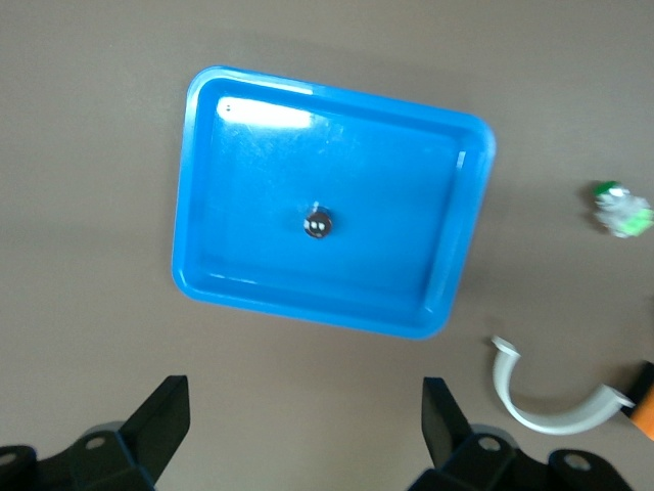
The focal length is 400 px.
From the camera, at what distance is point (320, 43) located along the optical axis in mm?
424

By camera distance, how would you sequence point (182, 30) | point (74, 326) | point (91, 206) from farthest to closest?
point (74, 326)
point (91, 206)
point (182, 30)

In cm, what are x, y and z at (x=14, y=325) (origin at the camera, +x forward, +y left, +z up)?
(51.0, 41.0, -9.9)

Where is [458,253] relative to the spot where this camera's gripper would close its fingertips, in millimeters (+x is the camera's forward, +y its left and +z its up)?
(292, -158, 58)

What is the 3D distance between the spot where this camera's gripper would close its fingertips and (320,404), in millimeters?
402

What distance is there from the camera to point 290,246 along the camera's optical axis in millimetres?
481

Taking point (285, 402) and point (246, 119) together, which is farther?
point (285, 402)

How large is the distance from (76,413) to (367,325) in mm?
425

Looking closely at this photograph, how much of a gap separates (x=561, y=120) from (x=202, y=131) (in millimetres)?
401

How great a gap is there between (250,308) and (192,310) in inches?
3.36

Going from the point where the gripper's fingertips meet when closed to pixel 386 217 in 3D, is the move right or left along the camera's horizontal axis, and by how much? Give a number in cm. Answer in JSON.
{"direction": "right", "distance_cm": 7.7}

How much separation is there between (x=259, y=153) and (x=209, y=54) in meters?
0.12

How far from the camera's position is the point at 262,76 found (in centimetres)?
41.0

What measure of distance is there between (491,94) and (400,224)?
0.17 m

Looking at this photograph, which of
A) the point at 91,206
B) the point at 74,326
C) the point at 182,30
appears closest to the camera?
the point at 182,30

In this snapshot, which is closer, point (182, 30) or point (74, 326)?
point (182, 30)

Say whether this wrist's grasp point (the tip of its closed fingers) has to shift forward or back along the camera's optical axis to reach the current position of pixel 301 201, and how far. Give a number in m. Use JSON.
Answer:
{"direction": "forward", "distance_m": 0.303}

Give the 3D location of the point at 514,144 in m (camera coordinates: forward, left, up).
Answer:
(0.449, -0.210, 0.120)

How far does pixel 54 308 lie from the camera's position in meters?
0.50

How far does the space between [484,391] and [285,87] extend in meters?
0.46

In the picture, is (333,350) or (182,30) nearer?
(182,30)

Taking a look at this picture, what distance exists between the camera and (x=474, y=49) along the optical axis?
1.391 feet

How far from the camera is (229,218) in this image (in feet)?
1.55

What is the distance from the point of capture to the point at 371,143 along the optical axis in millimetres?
450

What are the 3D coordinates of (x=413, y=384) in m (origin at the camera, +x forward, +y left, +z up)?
(0.530, -0.111, -0.180)

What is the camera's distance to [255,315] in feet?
1.66

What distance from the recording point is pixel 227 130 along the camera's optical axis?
17.56 inches
